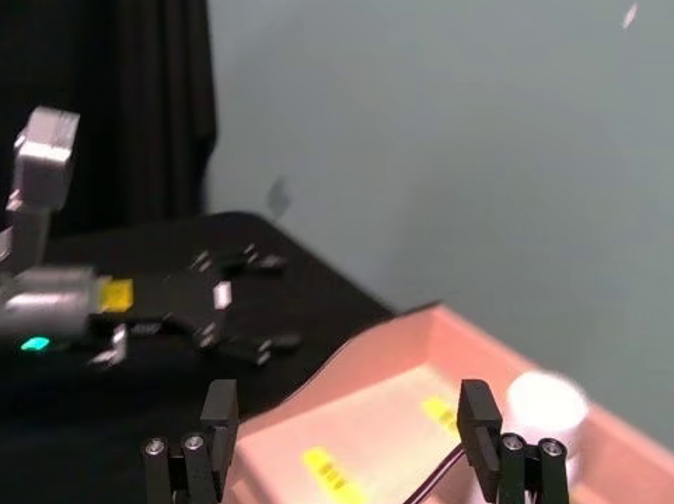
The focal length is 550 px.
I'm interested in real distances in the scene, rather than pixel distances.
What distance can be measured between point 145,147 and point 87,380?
1.857ft

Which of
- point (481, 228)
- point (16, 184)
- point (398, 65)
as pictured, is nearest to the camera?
point (16, 184)

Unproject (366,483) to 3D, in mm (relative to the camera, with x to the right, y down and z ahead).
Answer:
(18, 141, 344)

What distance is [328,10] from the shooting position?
2.260ft

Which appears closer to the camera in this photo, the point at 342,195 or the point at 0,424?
the point at 0,424

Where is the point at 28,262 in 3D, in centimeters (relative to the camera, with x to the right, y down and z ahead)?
(-19.2, 0.6, 33.7)

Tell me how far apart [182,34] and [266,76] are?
0.707ft

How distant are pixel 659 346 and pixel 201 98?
2.662 ft

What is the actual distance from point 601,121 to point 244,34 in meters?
0.611

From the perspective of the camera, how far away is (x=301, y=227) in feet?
2.746

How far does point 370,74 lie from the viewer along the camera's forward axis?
2.131 ft

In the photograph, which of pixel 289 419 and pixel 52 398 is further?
pixel 52 398

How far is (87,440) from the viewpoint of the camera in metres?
0.455

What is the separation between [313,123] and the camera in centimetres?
76.2

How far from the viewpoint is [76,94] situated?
91.5 cm

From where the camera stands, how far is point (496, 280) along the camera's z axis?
0.560 meters

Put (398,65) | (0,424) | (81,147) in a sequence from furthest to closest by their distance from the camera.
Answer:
(81,147), (398,65), (0,424)

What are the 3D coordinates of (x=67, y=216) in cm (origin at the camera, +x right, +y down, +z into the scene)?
(-48.5, -6.5, 97.7)

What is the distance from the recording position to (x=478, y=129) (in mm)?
542

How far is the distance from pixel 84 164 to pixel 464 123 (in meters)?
0.718

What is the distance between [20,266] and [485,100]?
16.52 inches

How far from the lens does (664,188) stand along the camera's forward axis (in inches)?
16.36

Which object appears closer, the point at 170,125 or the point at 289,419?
the point at 289,419
